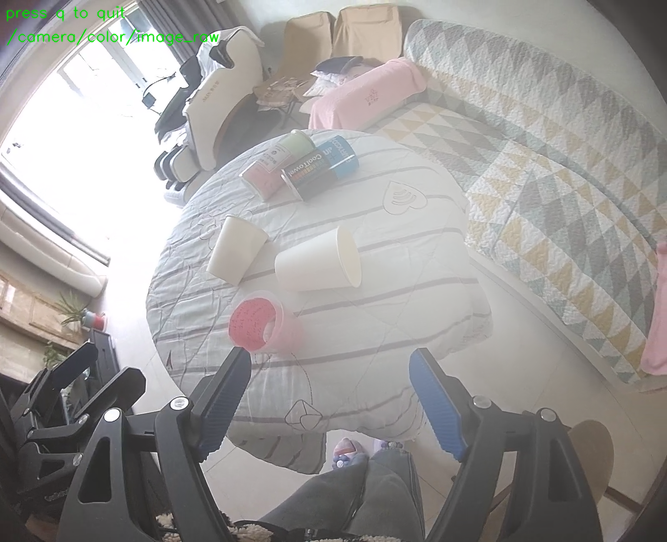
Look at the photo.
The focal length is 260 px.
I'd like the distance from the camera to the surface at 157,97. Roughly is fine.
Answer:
131 centimeters.
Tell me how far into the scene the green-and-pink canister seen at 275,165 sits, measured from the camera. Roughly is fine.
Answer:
38 centimeters.
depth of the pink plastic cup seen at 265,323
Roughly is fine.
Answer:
31 centimeters.
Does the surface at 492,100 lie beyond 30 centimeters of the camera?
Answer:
Yes.
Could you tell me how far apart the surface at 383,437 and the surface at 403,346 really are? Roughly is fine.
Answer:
18 centimeters.
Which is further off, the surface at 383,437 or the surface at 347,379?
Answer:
The surface at 383,437.
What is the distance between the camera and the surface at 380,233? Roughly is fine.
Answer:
32 centimeters.
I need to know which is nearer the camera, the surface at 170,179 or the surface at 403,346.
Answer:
The surface at 403,346.
